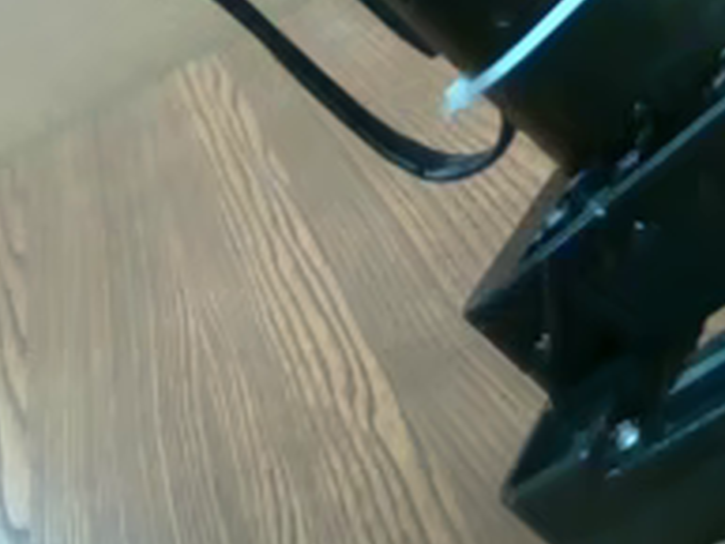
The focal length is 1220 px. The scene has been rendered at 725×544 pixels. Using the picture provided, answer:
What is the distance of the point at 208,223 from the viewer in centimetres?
68.1

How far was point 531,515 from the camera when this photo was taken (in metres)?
0.158

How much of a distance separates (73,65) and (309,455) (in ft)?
1.725

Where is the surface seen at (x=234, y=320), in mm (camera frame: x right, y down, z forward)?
(-60, 23, 580)

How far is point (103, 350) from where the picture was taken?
24.13 inches

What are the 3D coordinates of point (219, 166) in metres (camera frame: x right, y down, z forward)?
(-0.086, -0.063, 0.738)

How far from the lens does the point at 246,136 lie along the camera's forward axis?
29.89 inches

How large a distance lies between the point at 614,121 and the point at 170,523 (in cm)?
34.7

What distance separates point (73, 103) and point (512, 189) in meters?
0.459

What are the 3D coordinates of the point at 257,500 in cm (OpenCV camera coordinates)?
(-4.0, 8.7, 46.4)

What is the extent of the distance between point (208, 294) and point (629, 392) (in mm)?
468

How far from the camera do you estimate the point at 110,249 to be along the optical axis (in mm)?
706

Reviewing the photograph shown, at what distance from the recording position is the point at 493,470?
0.422m

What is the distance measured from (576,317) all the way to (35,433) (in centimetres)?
45.7

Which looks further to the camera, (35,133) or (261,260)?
(35,133)

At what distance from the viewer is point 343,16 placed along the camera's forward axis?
0.864m

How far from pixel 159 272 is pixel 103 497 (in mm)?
176

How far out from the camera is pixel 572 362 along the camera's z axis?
165 millimetres

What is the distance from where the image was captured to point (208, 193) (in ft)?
2.345
